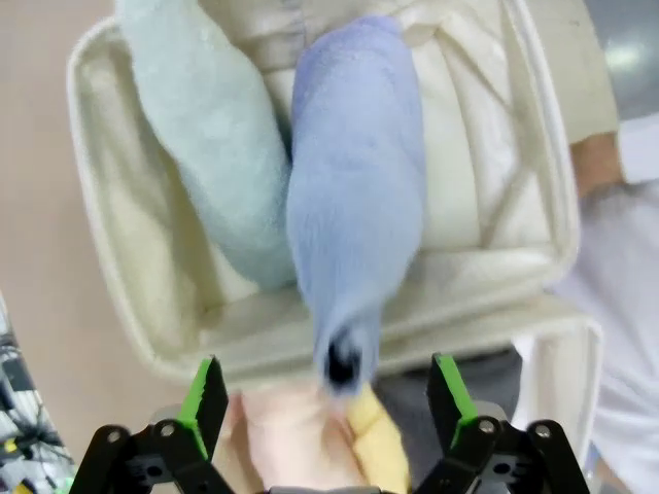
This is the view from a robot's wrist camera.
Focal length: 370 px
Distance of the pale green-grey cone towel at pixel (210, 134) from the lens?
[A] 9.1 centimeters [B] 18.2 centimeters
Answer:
B
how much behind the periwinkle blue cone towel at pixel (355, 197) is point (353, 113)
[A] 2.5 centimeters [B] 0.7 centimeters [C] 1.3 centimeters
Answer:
A
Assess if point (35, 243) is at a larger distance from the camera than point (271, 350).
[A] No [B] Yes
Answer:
B
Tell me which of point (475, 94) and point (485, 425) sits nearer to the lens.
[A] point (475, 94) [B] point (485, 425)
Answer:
B
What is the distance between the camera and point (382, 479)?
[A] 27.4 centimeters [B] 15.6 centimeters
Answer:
A
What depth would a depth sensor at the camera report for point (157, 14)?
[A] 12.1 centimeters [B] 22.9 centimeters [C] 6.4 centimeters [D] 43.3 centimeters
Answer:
A
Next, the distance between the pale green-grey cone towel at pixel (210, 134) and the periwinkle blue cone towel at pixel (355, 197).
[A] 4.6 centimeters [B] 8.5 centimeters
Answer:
B
